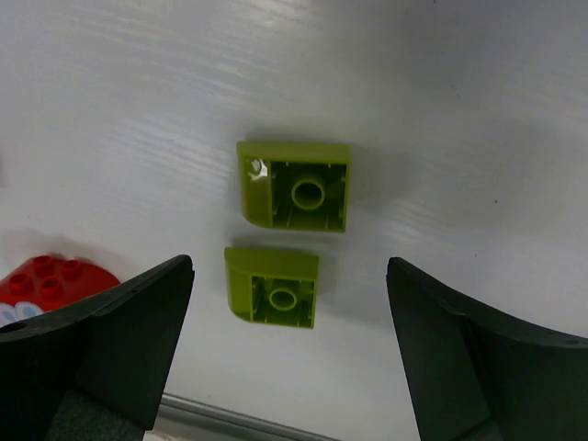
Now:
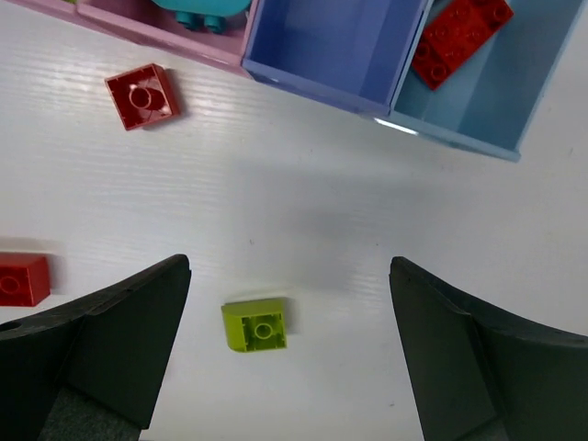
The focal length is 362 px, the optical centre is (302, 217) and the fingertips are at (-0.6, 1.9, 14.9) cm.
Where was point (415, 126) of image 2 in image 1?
out of view
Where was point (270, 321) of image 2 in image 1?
[294, 288]
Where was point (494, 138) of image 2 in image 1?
out of view
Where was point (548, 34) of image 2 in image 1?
out of view
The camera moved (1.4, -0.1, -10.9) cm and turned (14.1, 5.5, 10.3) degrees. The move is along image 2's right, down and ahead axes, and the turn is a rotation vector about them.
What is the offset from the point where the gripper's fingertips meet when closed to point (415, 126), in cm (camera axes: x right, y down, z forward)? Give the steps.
Match in image 1: out of view, so can't triangulate
Depth: about 17.9 cm
Right of the camera: about 5.7 cm
Down from the camera: about -4.6 cm
Offset = (right, down, depth) - fingertips = (5.7, -4.6, 17.9) - (-0.6, 1.9, 14.9) = (6.3, -6.5, 3.0) cm
Would closing now pinch that exact spot? no
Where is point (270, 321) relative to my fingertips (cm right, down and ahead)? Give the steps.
Match in image 1: (294, 288)
Lens distortion: small
Corrected for the turn = (294, 288) rotated by (-14.1, -5.5, -10.3) degrees = (279, 391)
Disparity in y = 391 - 321 = 70 px
Pixels from centre = 391 - 217 = 174 px
Depth = (focal length * move down - pixels from centre * move ahead) / disparity = (362 * (-0.1) - 174 * (-10.9)) / 70 = (-36.2 - (-1896.6)) / 70 = 1860.4 / 70 = 26.6 cm
Right of the camera = (x - centre x) * depth / focal length = (270 - 302) * 26.6 / 362 = -2.4 cm
Down from the camera = (y - centre y) * depth / focal length = (321 - 217) * 26.6 / 362 = 7.6 cm
Offset = (right, down, depth) - fingertips = (-2.4, 7.6, 26.6) - (-0.6, 1.9, 14.9) = (-1.8, 5.7, 11.7) cm
Would closing now pinch that exact spot? no
